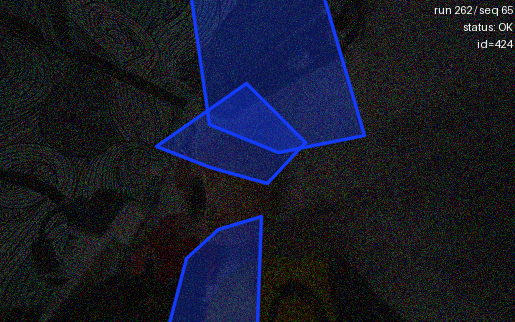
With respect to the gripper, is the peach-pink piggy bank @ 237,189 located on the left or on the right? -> Left!
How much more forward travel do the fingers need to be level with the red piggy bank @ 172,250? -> 10.3 cm or so.
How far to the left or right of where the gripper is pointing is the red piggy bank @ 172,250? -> Best guess: 12.2 cm left.
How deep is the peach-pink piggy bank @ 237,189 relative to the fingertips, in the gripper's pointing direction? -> Close to 8.2 cm.
